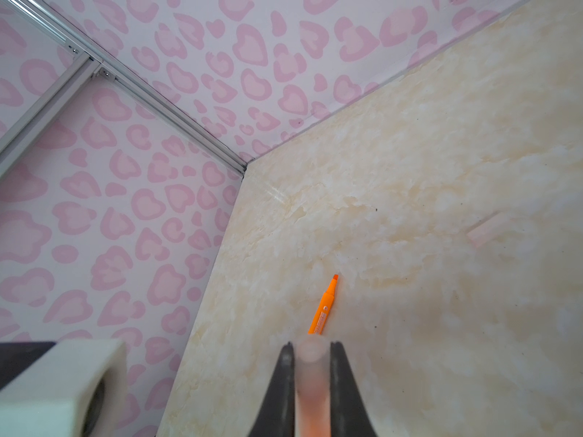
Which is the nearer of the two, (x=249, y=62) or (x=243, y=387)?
(x=243, y=387)

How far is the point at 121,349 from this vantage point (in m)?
0.095

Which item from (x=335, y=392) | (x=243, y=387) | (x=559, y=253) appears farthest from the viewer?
(x=243, y=387)

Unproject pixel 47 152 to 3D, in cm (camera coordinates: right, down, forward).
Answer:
(-46.9, -12.0, 51.3)

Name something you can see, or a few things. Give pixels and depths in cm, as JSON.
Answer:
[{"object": "pale translucent cap", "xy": [312, 374], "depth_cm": 8.9}]

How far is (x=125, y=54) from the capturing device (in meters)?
0.580

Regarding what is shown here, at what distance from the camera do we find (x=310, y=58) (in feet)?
1.572

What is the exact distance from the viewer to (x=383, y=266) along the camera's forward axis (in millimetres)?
290

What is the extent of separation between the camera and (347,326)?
0.290 m

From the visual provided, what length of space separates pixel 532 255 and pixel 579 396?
9.5cm

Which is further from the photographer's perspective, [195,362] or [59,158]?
[59,158]

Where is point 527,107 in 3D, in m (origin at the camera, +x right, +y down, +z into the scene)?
(0.259, -0.114, 0.248)

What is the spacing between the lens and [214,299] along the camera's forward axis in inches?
21.08

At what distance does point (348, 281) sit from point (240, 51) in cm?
47.1

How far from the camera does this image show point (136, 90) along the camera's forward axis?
0.617m

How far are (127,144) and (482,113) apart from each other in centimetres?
70.1

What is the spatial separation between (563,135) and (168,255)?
714 millimetres

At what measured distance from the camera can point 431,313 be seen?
0.759ft
